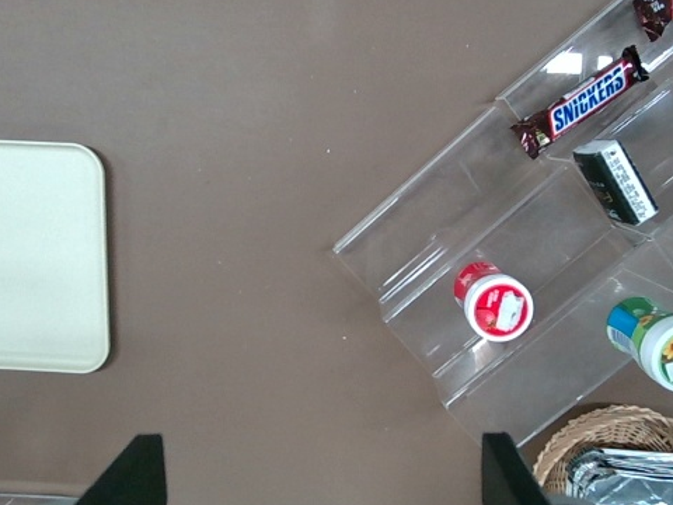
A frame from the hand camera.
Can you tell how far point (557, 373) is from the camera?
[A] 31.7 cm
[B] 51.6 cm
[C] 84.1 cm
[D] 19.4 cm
B
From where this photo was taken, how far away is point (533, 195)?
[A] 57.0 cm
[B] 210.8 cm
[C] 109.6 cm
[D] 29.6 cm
A
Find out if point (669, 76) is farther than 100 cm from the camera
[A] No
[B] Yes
A
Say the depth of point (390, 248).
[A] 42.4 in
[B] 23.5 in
B
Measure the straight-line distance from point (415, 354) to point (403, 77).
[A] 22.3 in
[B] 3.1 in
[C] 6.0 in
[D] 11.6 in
D
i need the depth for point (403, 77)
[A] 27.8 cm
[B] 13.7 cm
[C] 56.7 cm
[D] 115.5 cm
C
